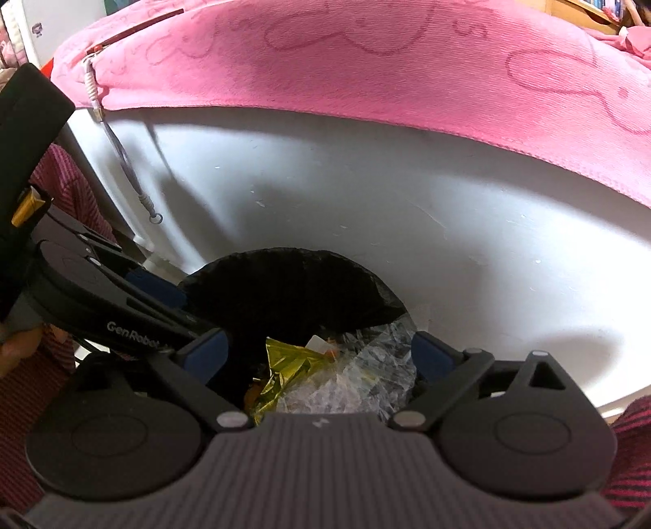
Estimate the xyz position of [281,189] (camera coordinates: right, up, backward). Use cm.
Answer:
(-4.2, 7.2, -29.9)

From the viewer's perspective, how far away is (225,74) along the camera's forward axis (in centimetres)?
17.0

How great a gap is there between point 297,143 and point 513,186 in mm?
176

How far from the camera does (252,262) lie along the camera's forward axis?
331 mm

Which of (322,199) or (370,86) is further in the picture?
(322,199)

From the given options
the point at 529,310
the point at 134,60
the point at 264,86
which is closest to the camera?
the point at 264,86

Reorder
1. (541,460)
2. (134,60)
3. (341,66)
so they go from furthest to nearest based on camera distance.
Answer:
(134,60) → (341,66) → (541,460)

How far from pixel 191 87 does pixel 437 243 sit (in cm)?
23.9

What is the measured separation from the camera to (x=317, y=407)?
0.781 feet

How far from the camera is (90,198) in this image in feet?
0.844

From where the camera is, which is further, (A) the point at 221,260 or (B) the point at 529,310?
(A) the point at 221,260

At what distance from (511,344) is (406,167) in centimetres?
24.2

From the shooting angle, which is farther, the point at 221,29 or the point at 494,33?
the point at 221,29

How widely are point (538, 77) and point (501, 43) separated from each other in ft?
0.072

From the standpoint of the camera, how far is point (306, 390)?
9.89 inches

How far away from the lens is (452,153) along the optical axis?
0.610 ft

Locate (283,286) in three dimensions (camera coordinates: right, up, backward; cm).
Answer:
(-4.6, -2.9, -35.2)

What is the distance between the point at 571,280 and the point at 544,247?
4.8 cm

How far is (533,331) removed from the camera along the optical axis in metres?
0.261

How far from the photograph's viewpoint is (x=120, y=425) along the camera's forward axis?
0.151 feet

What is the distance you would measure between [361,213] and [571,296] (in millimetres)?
215

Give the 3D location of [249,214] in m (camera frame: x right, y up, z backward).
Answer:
(-0.090, 0.057, -0.360)

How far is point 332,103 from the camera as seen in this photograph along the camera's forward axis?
0.152m
